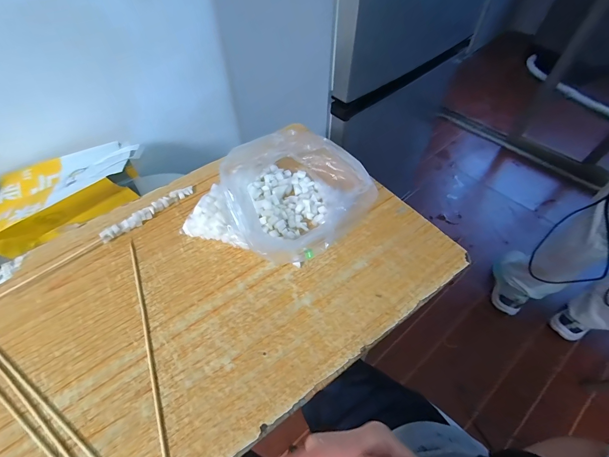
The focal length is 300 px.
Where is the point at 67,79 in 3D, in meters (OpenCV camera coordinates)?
(-0.706, -0.444, 0.857)

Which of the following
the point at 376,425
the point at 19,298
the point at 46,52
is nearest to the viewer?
the point at 376,425

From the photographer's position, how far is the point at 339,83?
726mm

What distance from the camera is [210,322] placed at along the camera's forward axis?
36.8 cm

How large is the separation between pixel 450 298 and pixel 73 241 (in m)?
1.31

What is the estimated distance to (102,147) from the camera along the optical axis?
2.945ft

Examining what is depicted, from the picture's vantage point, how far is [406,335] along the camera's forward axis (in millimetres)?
1306

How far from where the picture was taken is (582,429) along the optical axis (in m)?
1.09

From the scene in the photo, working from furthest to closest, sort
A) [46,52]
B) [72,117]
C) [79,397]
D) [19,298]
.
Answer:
[72,117] > [46,52] > [19,298] > [79,397]

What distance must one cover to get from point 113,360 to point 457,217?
1.54 metres

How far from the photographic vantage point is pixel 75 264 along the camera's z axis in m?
0.42

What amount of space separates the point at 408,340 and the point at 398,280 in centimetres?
103.3

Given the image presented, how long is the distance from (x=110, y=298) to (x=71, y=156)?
71.7cm

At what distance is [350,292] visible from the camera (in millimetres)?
394

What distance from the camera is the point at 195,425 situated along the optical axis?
0.30m

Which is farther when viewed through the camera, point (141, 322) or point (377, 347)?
point (377, 347)

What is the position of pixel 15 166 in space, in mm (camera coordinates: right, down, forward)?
(-884, -188, 866)

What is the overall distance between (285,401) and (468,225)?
4.681ft

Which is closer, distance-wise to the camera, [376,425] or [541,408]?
[376,425]

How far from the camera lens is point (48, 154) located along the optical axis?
90.5 cm

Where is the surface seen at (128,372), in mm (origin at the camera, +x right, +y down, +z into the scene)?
(-205, 167, 333)

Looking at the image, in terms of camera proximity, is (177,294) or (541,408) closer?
(177,294)

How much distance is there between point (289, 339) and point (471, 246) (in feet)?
4.48
